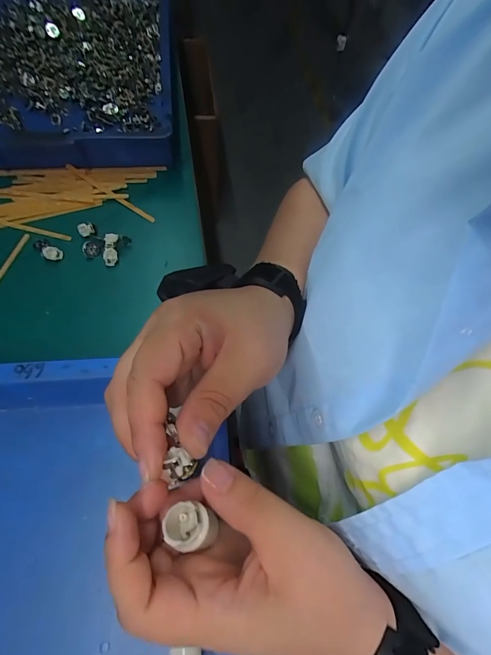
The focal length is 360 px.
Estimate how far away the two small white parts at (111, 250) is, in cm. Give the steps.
Endpoints: (111, 233), (110, 267)
True size: about 3.4 cm
Apparent size = sqrt((111 - 110)^2 + (267 - 233)^2) = 34 px
Distance from the camera = focal length * true size / apparent size = 360 * 3.4 / 34 = 36.0 cm
